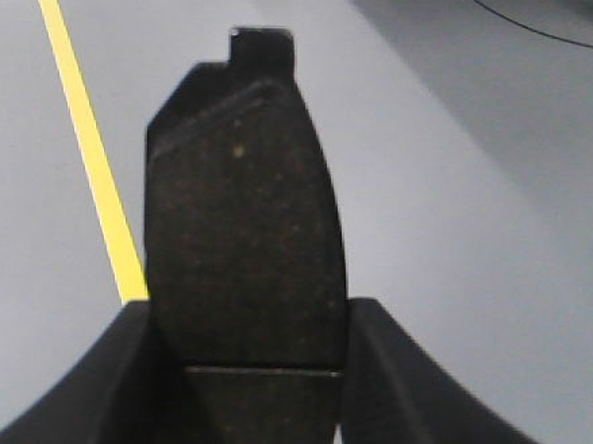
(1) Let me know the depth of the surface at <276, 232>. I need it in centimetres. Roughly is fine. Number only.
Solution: 12
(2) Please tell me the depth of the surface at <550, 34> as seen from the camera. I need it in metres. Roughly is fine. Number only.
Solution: 2.36
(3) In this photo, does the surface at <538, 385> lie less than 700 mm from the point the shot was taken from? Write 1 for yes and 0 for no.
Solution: 0
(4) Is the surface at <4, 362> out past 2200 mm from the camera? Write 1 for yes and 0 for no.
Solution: 0
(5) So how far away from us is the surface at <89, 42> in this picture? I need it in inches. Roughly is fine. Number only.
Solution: 77
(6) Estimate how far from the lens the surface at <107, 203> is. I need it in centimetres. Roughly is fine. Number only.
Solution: 150
